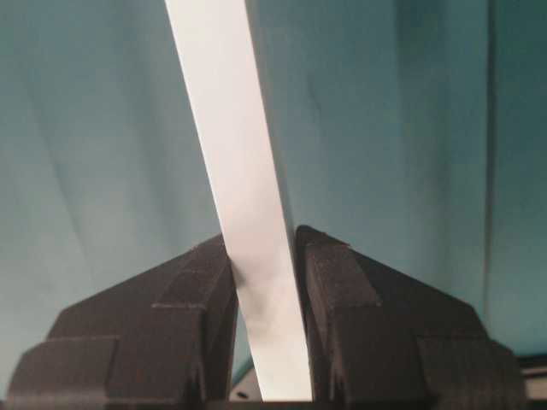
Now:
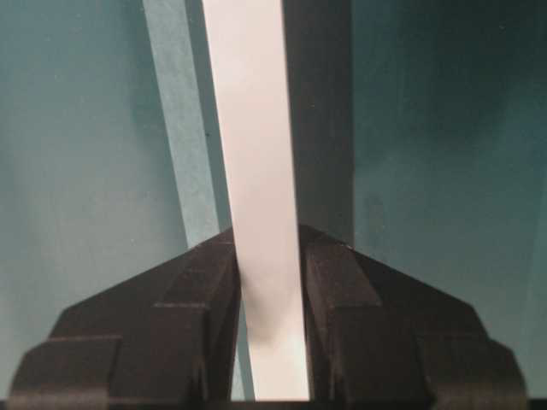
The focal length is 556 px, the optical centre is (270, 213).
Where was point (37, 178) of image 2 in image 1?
[152, 76]
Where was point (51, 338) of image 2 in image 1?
on the gripper
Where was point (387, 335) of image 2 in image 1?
on the gripper
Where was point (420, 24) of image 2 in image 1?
out of view
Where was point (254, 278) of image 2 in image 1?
moved
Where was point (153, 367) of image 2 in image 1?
on the gripper
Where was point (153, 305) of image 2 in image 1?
on the gripper
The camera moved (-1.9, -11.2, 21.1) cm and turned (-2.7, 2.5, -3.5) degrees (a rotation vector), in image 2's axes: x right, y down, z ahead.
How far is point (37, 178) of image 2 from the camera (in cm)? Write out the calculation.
In image 1: (152, 76)
Lens distortion: small
Without the rotation = (152, 76) rotated by (2.7, -2.5, 3.5) degrees = (134, 38)
Disparity in y = 38 − 178 = -140 px
Pixels from centre = 38 − 213 = -175 px
Depth = (focal length × move down − pixels from centre × move ahead) / disparity = (556 × (-11.2) − (-175) × 21.1) / (-140) = (-6227.2 − (-3692.5)) / (-140) = -2534.7 / (-140) = 18.1 cm
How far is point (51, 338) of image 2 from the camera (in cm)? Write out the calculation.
In image 1: it moves with the camera, so can't triangulate
Depth by eye ≈ 8.1 cm
